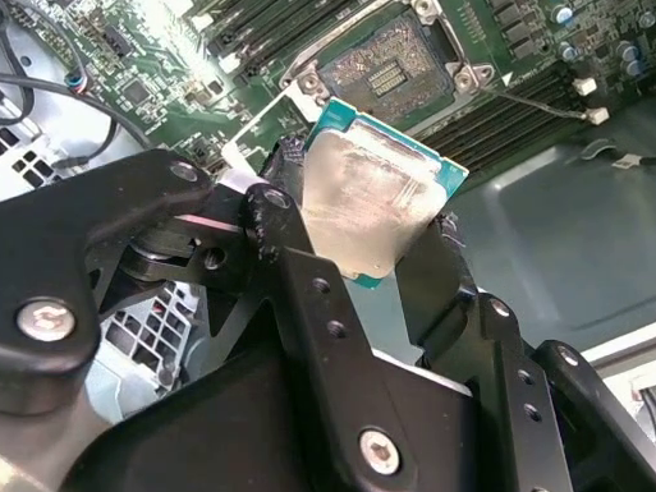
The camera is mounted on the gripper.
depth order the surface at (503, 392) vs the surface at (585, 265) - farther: The surface at (585, 265)
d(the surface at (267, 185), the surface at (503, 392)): 2.6 inches
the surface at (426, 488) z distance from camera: 2.7 inches
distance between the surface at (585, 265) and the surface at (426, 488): 7.7 inches
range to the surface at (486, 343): 4.1 inches
